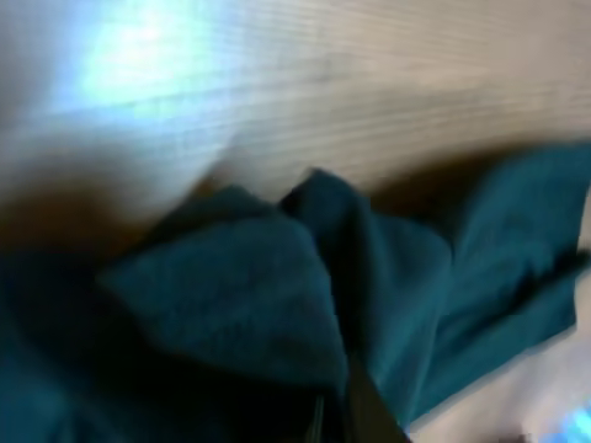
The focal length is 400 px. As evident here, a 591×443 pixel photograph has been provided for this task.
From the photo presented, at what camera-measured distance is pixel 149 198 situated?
22.3 centimetres

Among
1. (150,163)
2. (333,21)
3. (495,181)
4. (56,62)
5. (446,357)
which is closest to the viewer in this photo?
(56,62)

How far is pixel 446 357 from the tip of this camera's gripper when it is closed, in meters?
0.323

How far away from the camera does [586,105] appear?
41.2cm

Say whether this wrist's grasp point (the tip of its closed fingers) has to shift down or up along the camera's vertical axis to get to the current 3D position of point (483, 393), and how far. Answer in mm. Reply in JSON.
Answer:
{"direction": "down", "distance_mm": 177}

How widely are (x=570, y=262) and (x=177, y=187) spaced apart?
48.3cm

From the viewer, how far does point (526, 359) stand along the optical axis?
1.644 ft

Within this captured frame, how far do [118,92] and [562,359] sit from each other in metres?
0.668

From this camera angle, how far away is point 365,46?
10.25 inches

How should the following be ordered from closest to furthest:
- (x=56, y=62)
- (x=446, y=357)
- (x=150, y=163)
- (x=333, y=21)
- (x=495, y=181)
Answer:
(x=56, y=62), (x=150, y=163), (x=333, y=21), (x=495, y=181), (x=446, y=357)

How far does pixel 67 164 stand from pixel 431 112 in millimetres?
246

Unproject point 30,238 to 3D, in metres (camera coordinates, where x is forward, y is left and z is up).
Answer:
(0.202, 0.126, -0.008)

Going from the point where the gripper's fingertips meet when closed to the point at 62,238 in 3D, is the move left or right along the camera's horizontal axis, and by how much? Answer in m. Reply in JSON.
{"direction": "left", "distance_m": 0.123}

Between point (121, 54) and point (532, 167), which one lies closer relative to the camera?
point (121, 54)

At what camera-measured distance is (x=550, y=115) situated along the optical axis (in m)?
0.384

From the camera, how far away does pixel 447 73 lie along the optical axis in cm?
30.1

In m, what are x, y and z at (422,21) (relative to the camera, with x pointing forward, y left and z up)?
(0.277, -0.091, 0.143)

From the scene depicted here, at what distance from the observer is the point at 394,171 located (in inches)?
11.91

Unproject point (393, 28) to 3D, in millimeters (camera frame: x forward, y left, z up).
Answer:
(267, -67, 132)

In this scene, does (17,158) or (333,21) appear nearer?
(17,158)

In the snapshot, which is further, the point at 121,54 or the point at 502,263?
the point at 502,263

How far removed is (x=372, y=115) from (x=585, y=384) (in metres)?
0.685

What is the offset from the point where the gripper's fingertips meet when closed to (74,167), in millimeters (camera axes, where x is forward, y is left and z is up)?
(108, 114, 60)

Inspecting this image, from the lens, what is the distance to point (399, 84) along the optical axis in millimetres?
282

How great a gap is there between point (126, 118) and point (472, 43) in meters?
0.262

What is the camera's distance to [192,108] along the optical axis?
221mm

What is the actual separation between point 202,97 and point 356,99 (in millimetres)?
104
